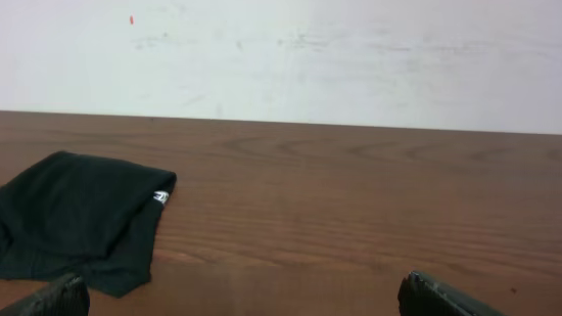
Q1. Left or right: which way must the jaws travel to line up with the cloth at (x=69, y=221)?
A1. left

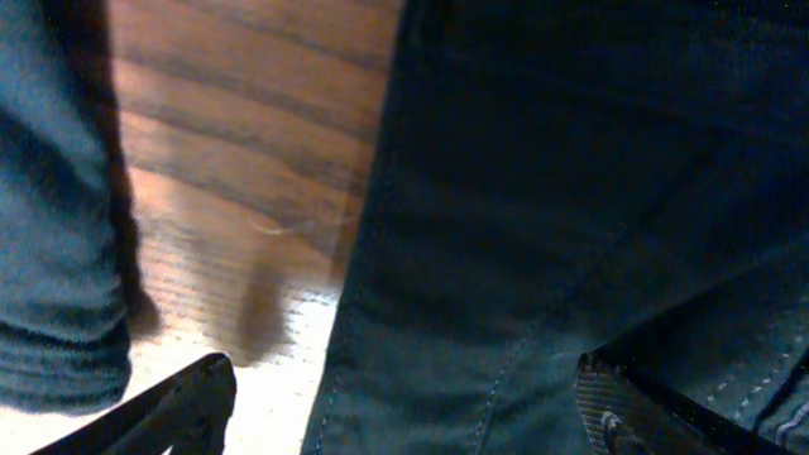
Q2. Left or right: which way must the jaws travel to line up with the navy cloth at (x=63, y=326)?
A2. left

